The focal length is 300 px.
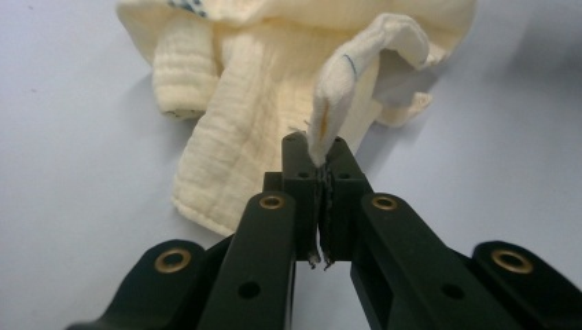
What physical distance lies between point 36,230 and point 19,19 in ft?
0.502

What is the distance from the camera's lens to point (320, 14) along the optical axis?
16.2 centimetres

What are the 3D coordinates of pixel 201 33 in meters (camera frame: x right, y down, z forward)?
(-0.043, -0.064, 0.145)

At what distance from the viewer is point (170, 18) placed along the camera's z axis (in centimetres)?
14.2

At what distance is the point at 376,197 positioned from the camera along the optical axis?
0.078m

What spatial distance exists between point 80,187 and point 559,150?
27.5cm

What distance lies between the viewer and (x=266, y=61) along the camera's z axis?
0.158 meters

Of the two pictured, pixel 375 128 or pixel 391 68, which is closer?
pixel 375 128

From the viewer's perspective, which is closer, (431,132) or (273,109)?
(273,109)

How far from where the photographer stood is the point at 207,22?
148 mm

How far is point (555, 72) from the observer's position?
22.0 cm

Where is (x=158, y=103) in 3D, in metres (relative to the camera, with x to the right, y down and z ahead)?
(-0.063, -0.029, 0.143)

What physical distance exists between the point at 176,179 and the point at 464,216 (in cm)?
14.5

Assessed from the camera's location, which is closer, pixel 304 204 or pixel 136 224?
pixel 304 204

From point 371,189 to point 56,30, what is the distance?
0.227 meters

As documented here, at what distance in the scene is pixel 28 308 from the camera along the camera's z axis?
118 millimetres

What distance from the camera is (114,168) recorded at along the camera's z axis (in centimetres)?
15.1

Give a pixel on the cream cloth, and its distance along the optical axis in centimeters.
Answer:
(275,88), 16.5 centimeters
